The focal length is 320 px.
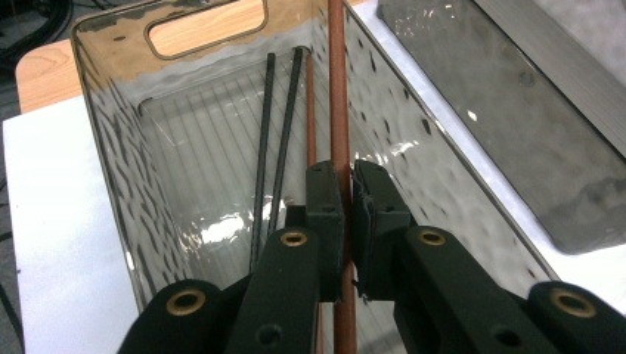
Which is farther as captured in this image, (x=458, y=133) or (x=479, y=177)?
(x=458, y=133)

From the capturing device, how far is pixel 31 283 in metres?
0.197

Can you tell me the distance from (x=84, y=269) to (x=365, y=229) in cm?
20.3

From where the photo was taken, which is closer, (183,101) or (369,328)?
(369,328)

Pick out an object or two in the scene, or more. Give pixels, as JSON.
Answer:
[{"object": "brown chopstick", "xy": [338, 89]}]

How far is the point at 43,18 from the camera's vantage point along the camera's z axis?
3.735 ft

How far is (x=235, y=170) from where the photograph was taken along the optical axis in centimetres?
22.8

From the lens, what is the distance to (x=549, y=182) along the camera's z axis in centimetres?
19.5

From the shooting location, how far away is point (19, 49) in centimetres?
102.4

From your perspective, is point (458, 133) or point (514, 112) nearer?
point (514, 112)

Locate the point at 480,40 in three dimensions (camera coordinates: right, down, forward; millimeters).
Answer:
(105, -86, 200)

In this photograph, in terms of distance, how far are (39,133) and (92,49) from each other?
0.096 metres

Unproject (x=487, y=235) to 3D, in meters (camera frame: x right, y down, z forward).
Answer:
(0.085, 0.028, 0.156)

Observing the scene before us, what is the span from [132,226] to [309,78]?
17.3 cm

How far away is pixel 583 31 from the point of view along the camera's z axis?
0.919ft

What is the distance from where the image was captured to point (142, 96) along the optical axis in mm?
245

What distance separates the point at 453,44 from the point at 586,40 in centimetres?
15.6

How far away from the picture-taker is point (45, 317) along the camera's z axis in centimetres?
19.0
